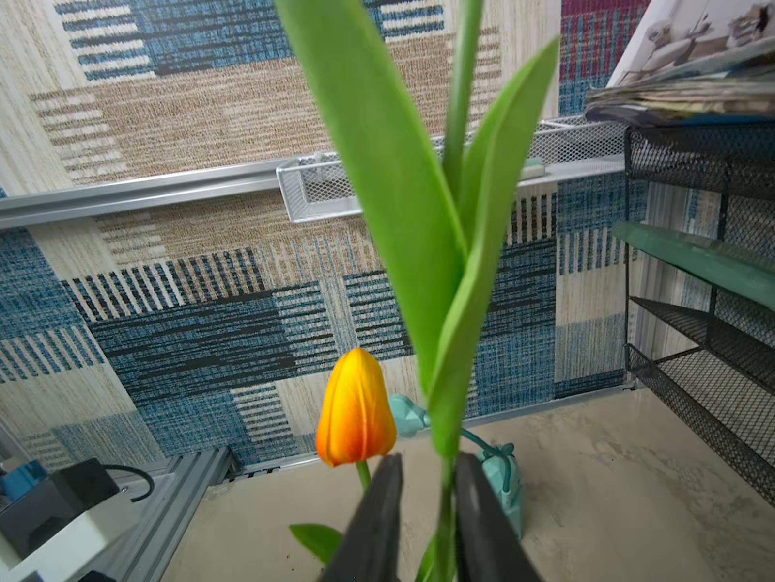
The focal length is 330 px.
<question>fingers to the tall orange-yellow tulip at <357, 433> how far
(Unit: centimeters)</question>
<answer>4.3 cm</answer>
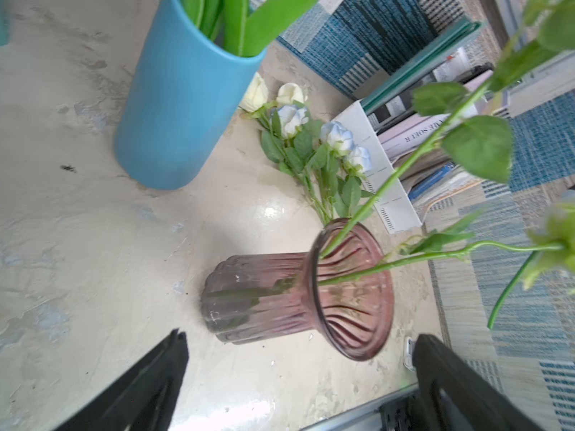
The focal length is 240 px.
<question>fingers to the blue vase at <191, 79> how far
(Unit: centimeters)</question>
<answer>17.8 cm</answer>
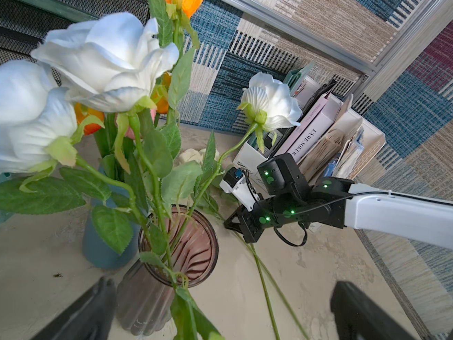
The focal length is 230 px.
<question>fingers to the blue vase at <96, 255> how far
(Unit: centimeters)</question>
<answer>36.6 cm</answer>
